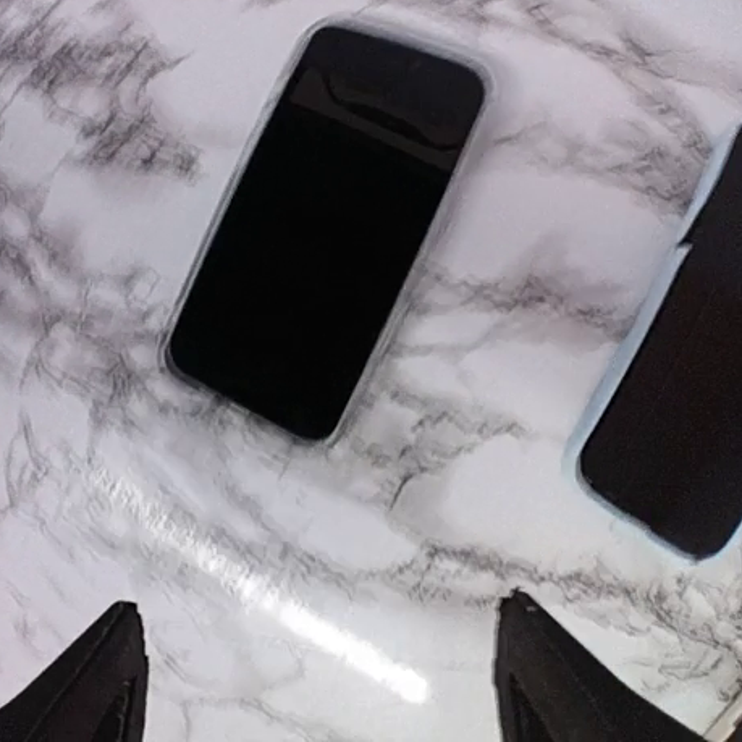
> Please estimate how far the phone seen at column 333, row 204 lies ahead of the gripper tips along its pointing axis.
0.13 m
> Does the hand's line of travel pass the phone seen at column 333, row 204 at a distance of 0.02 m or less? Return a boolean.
false
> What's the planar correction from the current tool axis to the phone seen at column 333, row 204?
right 0.01 m and up 0.05 m
